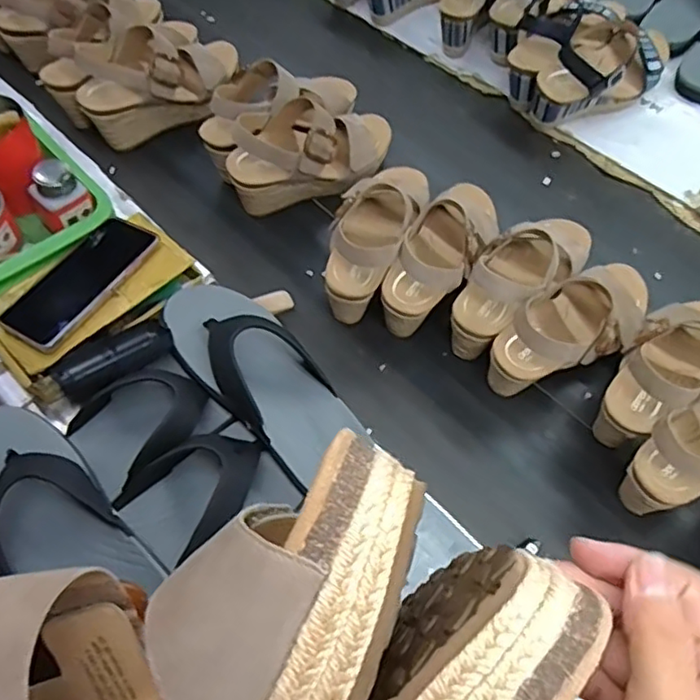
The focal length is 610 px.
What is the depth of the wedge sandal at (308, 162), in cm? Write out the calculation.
Endpoints: (227, 175), (391, 128)
True size ≈ 21.0 cm
Size in pixels = √((391 − 227)² + (175 − 128)²) = 171 px
Distance = focal length × true size ÷ size in pixels = 610 × 21.0 ÷ 171 = 74.9 cm
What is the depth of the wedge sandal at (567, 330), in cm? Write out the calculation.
Endpoints: (488, 357), (647, 292)
True size ≈ 18.6 cm
Size in pixels = √((647 − 488)² + (357 − 292)²) = 172 px
Distance = focal length × true size ÷ size in pixels = 610 × 18.6 ÷ 172 = 66.0 cm
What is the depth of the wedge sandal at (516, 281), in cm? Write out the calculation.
Endpoints: (450, 343), (587, 229)
True size ≈ 20.0 cm
Size in pixels = √((587 − 450)² + (343 − 229)²) = 178 px
Distance = focal length × true size ÷ size in pixels = 610 × 20.0 ÷ 178 = 68.5 cm
